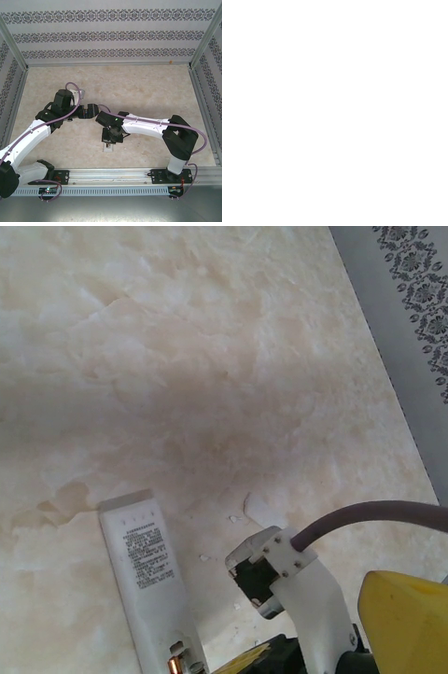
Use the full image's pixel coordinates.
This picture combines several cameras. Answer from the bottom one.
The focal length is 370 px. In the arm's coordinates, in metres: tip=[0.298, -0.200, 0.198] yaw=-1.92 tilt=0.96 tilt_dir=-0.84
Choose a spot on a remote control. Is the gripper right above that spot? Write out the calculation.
Remote control: pixel (147, 576)
Going straight down, the gripper lands at: (17, 586)
Error right in the picture ≈ 0.086 m
Error up in the picture ≈ 0.009 m
Picture right, in the arm's axes = (cos(yaw), sin(yaw)) = (cos(-1.92), sin(-1.92)) = (-0.342, -0.940)
Picture up, in the arm's axes = (-sin(yaw), cos(yaw)) = (0.940, -0.342)
Move = error right × picture right + error up × picture up = 0.086 × (-0.342, -0.940) + 0.009 × (0.940, -0.342) = (-0.021, -0.084) m
Target = tip + move = (0.298, -0.200) + (-0.021, -0.084) = (0.277, -0.284) m
Distance to move = √((-0.021)² + (-0.084)²) = 0.087 m
Lined up (within 0.02 m)? 0.087 ≥ 0.02, so no
